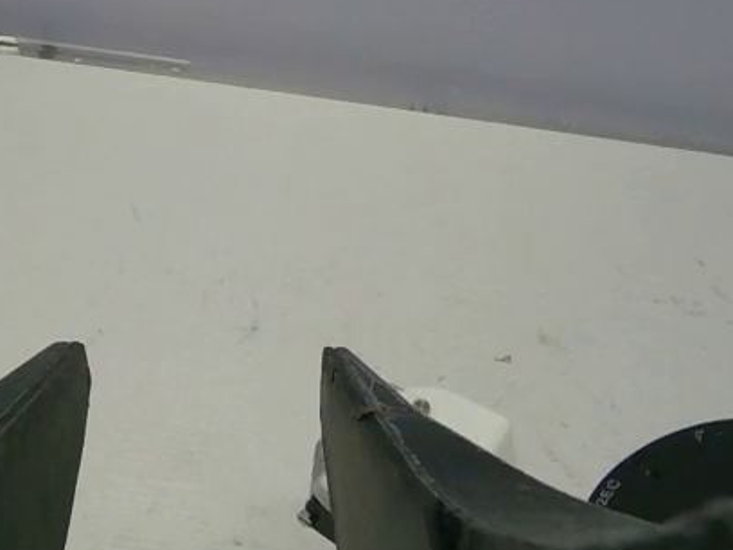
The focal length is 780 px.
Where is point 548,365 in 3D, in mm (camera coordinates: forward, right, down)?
(522, 113, 58)

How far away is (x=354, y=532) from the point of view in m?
0.107

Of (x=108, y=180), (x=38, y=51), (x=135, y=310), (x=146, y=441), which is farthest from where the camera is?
(x=38, y=51)

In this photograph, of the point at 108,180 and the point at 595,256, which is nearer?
the point at 108,180

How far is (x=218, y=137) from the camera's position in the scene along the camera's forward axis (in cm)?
63.1

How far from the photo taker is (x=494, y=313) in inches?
21.54

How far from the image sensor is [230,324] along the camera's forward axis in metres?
0.489

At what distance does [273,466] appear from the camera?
42.3cm

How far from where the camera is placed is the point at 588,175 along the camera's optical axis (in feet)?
2.272

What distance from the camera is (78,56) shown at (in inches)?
27.79

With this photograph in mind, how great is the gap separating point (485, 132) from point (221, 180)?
0.252 metres

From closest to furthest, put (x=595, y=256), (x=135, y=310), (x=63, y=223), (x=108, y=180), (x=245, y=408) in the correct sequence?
(x=245, y=408)
(x=135, y=310)
(x=63, y=223)
(x=108, y=180)
(x=595, y=256)

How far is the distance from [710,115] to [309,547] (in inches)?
23.45

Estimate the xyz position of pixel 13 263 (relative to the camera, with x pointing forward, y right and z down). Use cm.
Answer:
(48.6, -23.4, -0.8)

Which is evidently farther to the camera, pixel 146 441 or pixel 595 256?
pixel 595 256

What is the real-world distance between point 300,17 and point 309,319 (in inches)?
12.85

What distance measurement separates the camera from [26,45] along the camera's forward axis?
0.696 m

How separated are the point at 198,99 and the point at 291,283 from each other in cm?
23.1

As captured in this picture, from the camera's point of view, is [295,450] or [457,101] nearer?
[295,450]

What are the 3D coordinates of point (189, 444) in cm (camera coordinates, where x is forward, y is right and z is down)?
(42.1, -9.8, 9.4)

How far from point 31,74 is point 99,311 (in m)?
0.292

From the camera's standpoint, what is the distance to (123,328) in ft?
1.537

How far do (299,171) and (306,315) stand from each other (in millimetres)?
156
